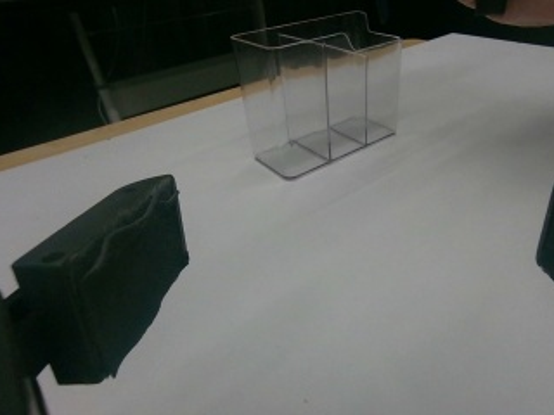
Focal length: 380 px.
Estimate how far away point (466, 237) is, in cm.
23.8
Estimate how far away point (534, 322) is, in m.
0.184
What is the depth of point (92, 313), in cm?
6.3
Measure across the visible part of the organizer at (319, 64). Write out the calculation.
Real size: about 13.1 cm
Edges: (246, 110), (397, 80)
Size in pixels = sqrt((397 - 246)^2 + (110 - 80)^2) = 154 px
